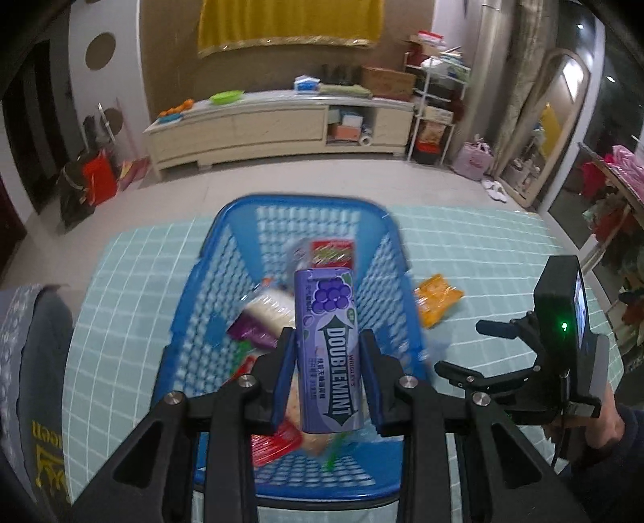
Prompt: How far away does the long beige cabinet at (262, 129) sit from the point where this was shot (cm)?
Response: 123.5 centimetres

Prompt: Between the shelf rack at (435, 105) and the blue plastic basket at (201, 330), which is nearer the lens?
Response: The blue plastic basket

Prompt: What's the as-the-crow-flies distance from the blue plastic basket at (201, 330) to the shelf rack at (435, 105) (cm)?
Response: 175.0 centimetres

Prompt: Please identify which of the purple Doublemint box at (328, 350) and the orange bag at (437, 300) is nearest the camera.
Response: The purple Doublemint box

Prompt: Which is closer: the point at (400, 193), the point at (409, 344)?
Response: The point at (409, 344)

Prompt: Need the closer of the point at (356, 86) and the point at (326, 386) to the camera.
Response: The point at (326, 386)

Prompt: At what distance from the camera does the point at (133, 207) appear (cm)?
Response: 110.4 centimetres

